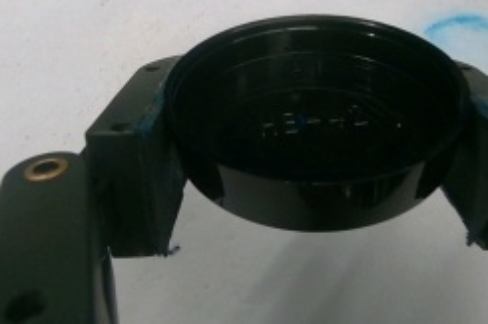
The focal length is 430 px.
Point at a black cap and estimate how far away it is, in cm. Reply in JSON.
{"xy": [315, 130], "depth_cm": 10.2}
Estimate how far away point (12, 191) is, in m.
0.067
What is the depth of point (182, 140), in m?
0.080
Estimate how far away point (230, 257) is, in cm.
13.4
